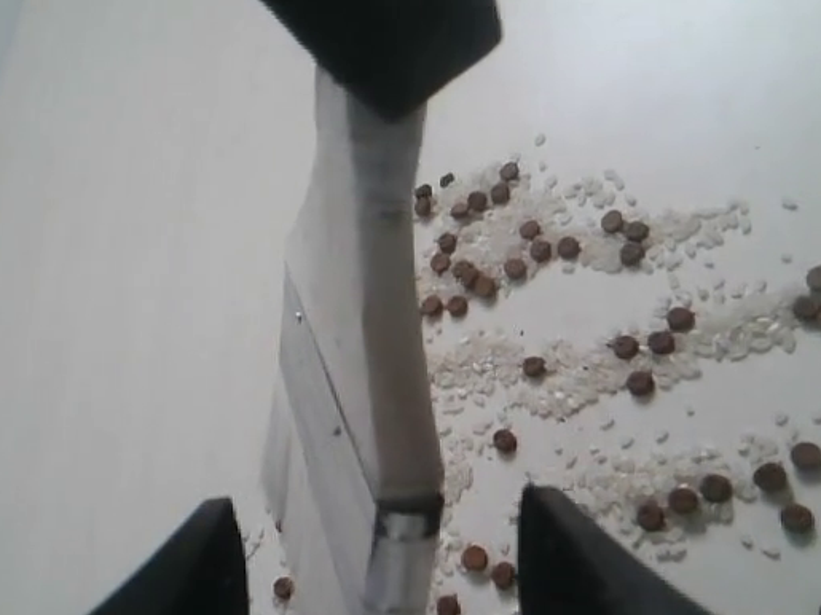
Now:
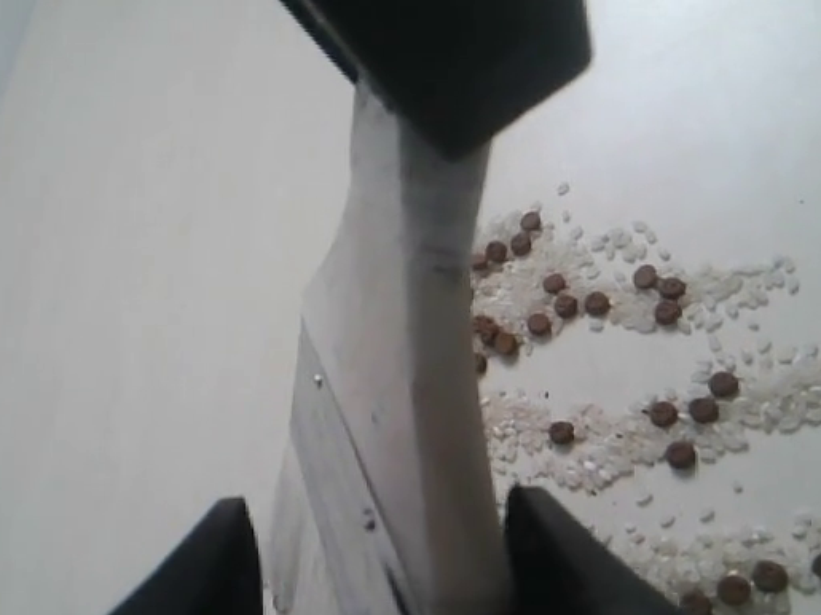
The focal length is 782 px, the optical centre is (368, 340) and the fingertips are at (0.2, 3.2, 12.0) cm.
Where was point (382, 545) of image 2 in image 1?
[345, 446]
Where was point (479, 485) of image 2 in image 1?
[413, 386]
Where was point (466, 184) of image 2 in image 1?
[404, 142]
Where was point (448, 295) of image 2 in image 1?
[392, 236]
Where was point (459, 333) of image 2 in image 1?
[403, 269]
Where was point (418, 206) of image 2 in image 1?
[365, 162]
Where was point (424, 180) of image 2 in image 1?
[368, 140]
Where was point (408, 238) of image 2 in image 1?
[359, 189]
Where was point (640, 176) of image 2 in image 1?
[610, 126]
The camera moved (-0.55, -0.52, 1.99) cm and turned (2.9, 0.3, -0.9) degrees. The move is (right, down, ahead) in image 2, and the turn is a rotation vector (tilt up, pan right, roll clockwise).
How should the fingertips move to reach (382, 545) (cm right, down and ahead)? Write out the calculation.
In image 1: (345, 446)
Lens distortion: small
Corrected for the turn = (345, 446) rotated by (-2.9, -0.3, 0.9) degrees = (339, 486)
Parallax in y = 486 - 545 = -59 px
Pixels from centre = 486 - 340 = 146 px
Depth = (focal length * move down - pixels from centre * move ahead) / parallax = (782 * (-0.52) - 146 * 1.99) / (-59) = (-406.64 - 290.54) / (-59) = -697.18 / (-59) = 11.8 cm
Right of the camera = (x - centre x) * depth / focal length = (382 - 368) * 11.8 / 782 = 0.2 cm
Down from the camera = (y - centre y) * depth / focal length = (545 - 340) * 11.8 / 782 = 3.1 cm
Offset = (right, down, depth) - fingertips = (0.2, 3.1, 11.8) - (0.2, 3.2, 12.0) = (0.0, -0.1, -0.2) cm
Between the fingers? yes
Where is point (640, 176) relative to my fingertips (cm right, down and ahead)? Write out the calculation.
In image 1: (610, 126)
Lens distortion: small
Corrected for the turn = (610, 126) rotated by (-2.9, -0.3, 0.9) degrees = (606, 172)
Parallax in x = 606 - 640 = -34 px
Pixels from centre = 606 - 368 = 238 px
Depth = (focal length * move right - pixels from centre * move ahead) / parallax = (782 * (-0.55) - 238 * 1.99) / (-34) = (-430.1 - 473.62) / (-34) = -903.72 / (-34) = 26.6 cm
Right of the camera ≈ 9.1 cm
Down from the camera ≈ -5.5 cm
Offset = (right, down, depth) - fingertips = (9.1, -5.5, 26.6) - (0.2, 3.2, 12.0) = (8.9, -8.7, 14.6) cm
Between the fingers? no
